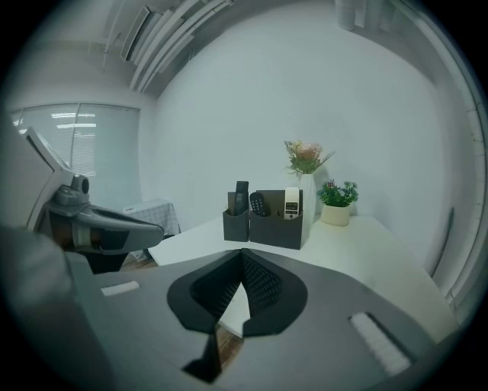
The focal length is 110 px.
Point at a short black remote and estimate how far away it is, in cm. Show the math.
Pixel: (259, 204)
Edges: (255, 191), (259, 216)
Apparent size = sqrt((259 - 255)^2 + (216 - 191)^2) = 25 px
True size ≈ 7.7 cm
Distance = focal length * true size / apparent size = 110 * 7.7 / 25 = 33.9 cm
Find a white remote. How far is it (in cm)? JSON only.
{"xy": [291, 202], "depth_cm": 32.3}
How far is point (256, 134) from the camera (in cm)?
67.4
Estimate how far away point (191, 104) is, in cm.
97.9
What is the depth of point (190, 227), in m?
1.24
